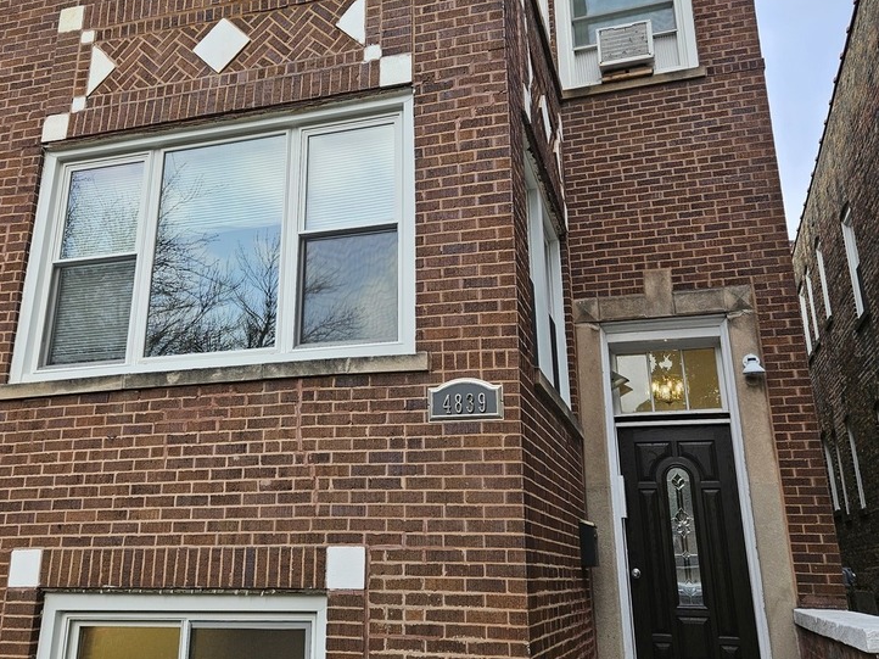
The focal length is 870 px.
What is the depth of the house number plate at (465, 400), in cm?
462.0
